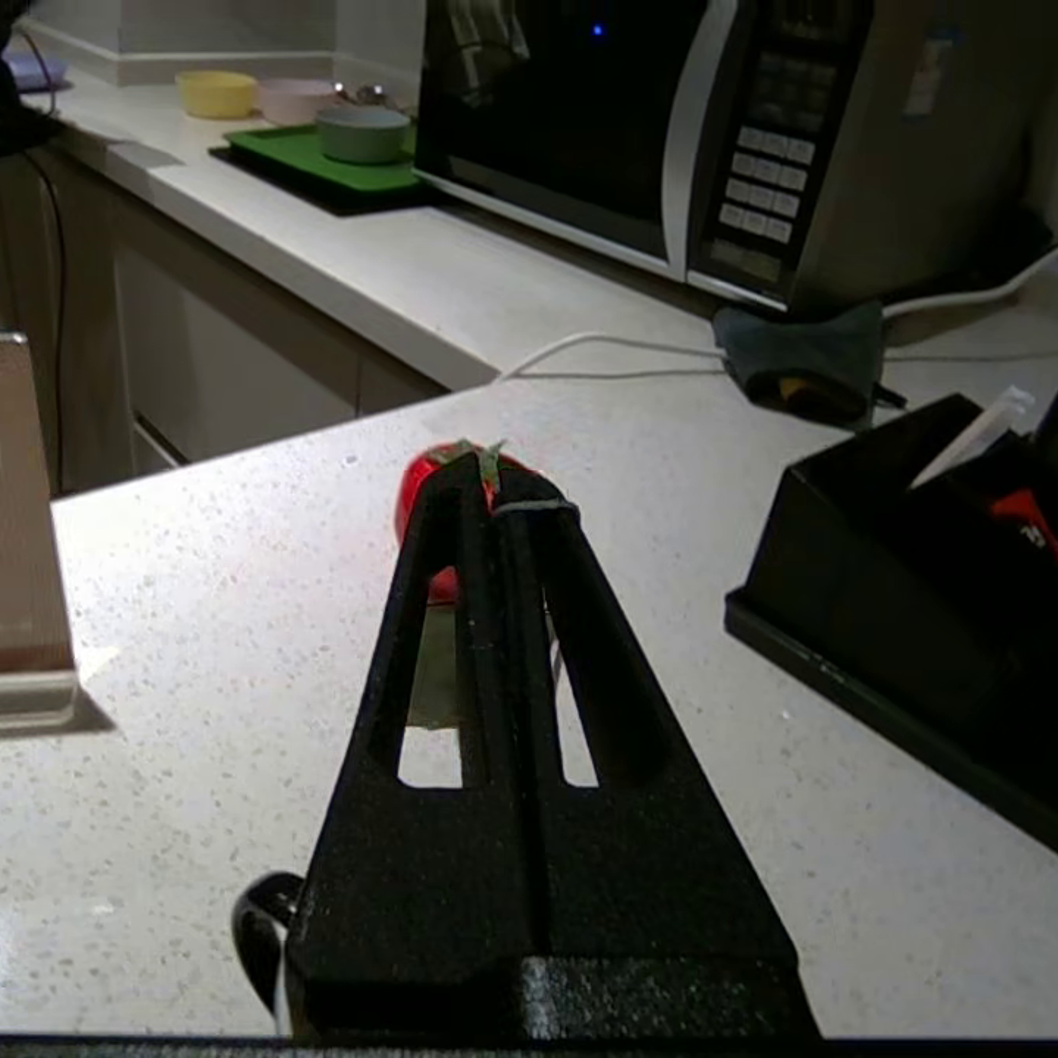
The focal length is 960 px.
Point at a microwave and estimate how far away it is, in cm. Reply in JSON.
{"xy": [766, 144], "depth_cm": 73.2}
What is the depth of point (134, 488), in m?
0.544
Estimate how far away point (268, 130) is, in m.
1.213
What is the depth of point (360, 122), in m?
1.109
